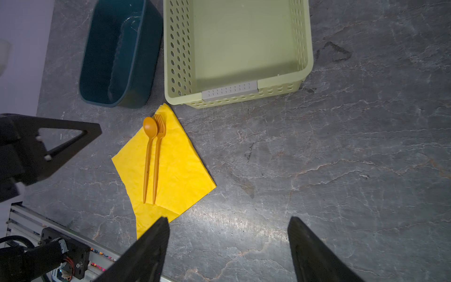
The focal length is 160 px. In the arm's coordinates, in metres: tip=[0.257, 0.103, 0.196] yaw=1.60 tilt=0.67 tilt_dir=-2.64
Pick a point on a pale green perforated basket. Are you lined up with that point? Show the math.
Pale green perforated basket: pixel (238, 53)
Spot straight below the gripper: (263, 180)
Error right in the picture ≈ -0.038 m
Error up in the picture ≈ 0.218 m
Picture right, in the arm's axes = (cos(yaw), sin(yaw)) = (cos(1.60), sin(1.60)) = (-0.029, 1.000)
Picture up, in the arm's axes = (-sin(yaw), cos(yaw)) = (-1.000, -0.029)
Move = error right × picture right + error up × picture up = -0.038 × (-0.029, 1.000) + 0.218 × (-1.000, -0.029) = (-0.217, -0.044) m
Target = tip + move = (0.257, 0.103) + (-0.217, -0.044) = (0.040, 0.059) m
Distance to move = √((-0.217)² + (-0.044)²) = 0.221 m
Lined up (within 0.02 m)? 0.221 ≥ 0.02, so no
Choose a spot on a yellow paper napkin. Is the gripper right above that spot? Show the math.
Yellow paper napkin: pixel (185, 181)
Spot straight below the gripper: (263, 180)
Error right in the picture ≈ -0.151 m
Error up in the picture ≈ -0.008 m
Picture right, in the arm's axes = (cos(yaw), sin(yaw)) = (cos(1.60), sin(1.60)) = (-0.029, 1.000)
Picture up, in the arm's axes = (-sin(yaw), cos(yaw)) = (-1.000, -0.029)
Move = error right × picture right + error up × picture up = -0.151 × (-0.029, 1.000) + (-0.008) × (-1.000, -0.029) = (0.012, -0.151) m
Target = tip + move = (0.257, 0.103) + (0.012, -0.151) = (0.269, -0.048) m
Distance to move = √(0.012² + (-0.151)²) = 0.151 m
Lined up (within 0.02 m)? 0.151 ≥ 0.02, so no
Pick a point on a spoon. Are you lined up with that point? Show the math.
Spoon: pixel (149, 123)
Spot straight below the gripper: (263, 180)
Error right in the picture ≈ -0.235 m
Error up in the picture ≈ 0.104 m
Picture right, in the arm's axes = (cos(yaw), sin(yaw)) = (cos(1.60), sin(1.60)) = (-0.029, 1.000)
Picture up, in the arm's axes = (-sin(yaw), cos(yaw)) = (-1.000, -0.029)
Move = error right × picture right + error up × picture up = -0.235 × (-0.029, 1.000) + 0.104 × (-1.000, -0.029) = (-0.097, -0.238) m
Target = tip + move = (0.257, 0.103) + (-0.097, -0.238) = (0.160, -0.135) m
Distance to move = √((-0.097)² + (-0.238)²) = 0.257 m
Lined up (within 0.02 m)? 0.257 ≥ 0.02, so no
